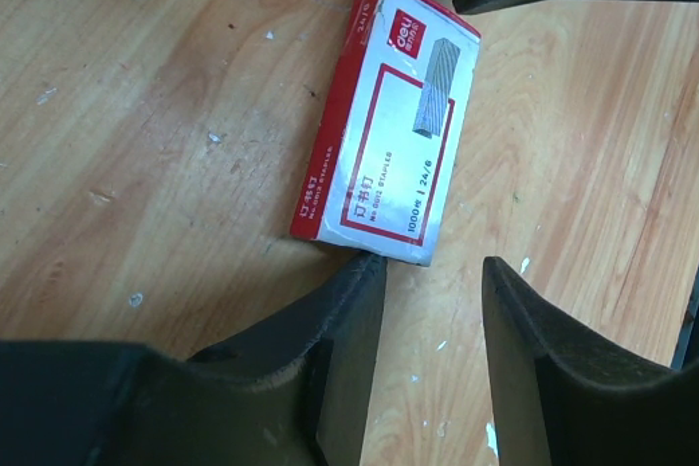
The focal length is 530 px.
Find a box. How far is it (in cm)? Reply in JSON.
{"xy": [374, 188], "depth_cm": 13.3}
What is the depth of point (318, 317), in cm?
9.3
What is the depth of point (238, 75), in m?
0.126
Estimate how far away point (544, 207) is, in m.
0.203
